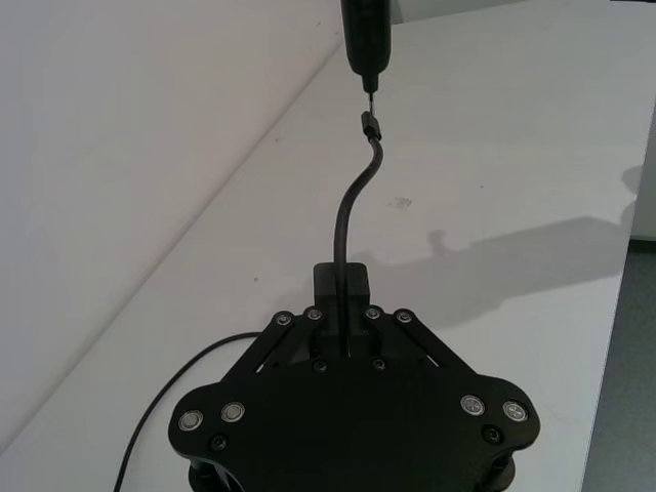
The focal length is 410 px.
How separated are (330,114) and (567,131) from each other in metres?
0.334

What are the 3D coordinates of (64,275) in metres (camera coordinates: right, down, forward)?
(-0.287, 0.038, 0.433)

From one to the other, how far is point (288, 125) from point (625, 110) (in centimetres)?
44.7

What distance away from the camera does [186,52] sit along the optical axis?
55.9 centimetres

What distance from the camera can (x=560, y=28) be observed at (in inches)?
22.93

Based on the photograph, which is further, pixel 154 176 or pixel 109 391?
pixel 154 176

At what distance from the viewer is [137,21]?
0.496 m

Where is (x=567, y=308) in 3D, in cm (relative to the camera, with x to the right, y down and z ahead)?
(18.3, 5.3, 30.9)

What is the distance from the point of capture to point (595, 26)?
0.555 m

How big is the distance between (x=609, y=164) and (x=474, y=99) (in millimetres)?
203

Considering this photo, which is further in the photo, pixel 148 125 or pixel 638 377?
pixel 638 377

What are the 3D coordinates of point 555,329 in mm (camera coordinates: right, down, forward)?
(169, 67, 301)

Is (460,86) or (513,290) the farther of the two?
(460,86)

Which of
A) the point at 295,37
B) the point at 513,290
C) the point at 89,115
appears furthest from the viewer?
the point at 295,37

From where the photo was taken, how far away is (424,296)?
360mm

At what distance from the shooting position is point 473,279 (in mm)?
359

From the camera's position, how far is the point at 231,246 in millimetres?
482

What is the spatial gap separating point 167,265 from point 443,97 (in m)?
0.431

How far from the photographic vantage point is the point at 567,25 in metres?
0.580

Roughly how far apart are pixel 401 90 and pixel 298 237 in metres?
0.308

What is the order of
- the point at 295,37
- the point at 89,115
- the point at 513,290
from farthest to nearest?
the point at 295,37, the point at 89,115, the point at 513,290

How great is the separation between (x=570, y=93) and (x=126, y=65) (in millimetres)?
536

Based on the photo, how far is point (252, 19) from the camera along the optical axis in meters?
0.638
